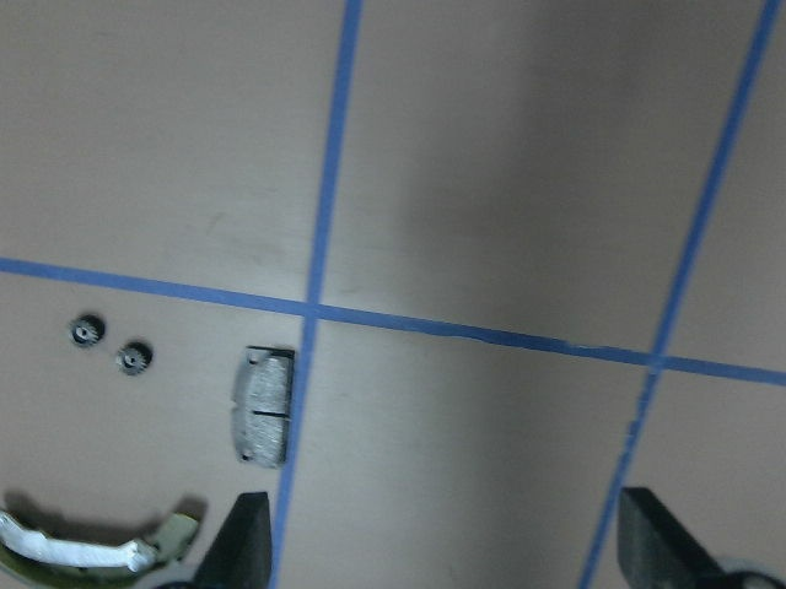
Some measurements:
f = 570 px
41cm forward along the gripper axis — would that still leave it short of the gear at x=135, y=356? no
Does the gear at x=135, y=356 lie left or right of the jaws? left
